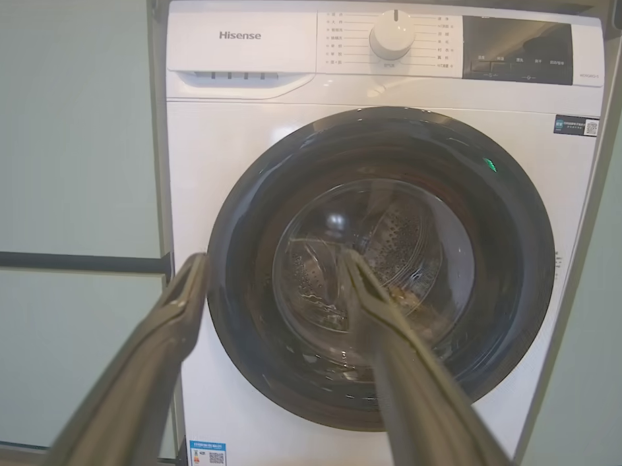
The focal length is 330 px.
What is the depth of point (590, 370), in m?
0.52
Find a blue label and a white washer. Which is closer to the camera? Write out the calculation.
Blue label: pixel (212, 445), depth ≈ 55.6 cm
White washer: pixel (276, 66), depth ≈ 42.7 cm
Compare the depths: 42.7 < 55.6
Closer to the camera: white washer
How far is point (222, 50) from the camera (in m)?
0.42
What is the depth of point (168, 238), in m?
0.48
